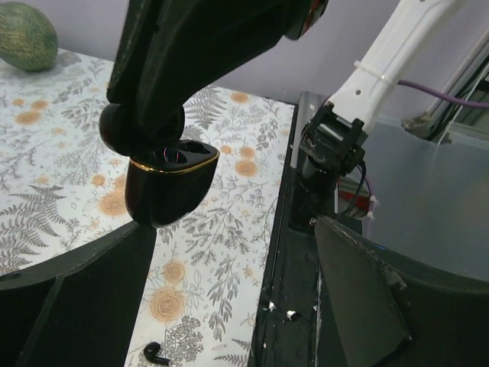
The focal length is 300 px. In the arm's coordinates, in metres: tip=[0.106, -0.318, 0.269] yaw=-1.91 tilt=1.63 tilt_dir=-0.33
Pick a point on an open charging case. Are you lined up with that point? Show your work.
Open charging case: at (170, 187)
Where the gripper would land if it went straight down: (204, 355)
Gap right in the picture ≈ -0.030 m
Gap up in the picture ≈ -0.013 m (measured in the arm's xy plane; from this camera angle, the point appears above the landing spot)
Picture right, in the arm's axes = (cos(yaw), sin(yaw)) = (cos(-1.91), sin(-1.91)) = (-0.333, -0.943)
Picture up, in the arm's axes = (-sin(yaw), cos(yaw)) = (0.943, -0.333)
Move = gap right × picture right + gap up × picture up = -0.030 × (-0.333, -0.943) + (-0.013) × (0.943, -0.333) = (-0.002, 0.033) m
New position = tip + move = (0.106, -0.318) + (-0.002, 0.033) = (0.104, -0.285) m
Distance to move = √((-0.002)² + 0.033²) = 0.033 m
Lined up (within 0.02 m)? 0.033 ≥ 0.02, so no
